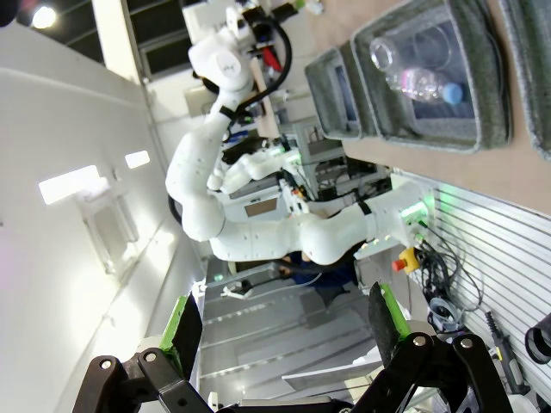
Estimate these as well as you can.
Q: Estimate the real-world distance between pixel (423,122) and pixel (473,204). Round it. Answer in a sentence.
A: The estimated distance from pixel (473,204) to pixel (423,122) is 0.3 meters.
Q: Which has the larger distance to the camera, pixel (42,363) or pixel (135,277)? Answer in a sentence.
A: Of pixel (42,363) and pixel (135,277), the more remote from the camera is pixel (135,277).
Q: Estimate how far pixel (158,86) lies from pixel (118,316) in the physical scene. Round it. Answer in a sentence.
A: Going straight from pixel (118,316) to pixel (158,86) covers 5.1 meters.
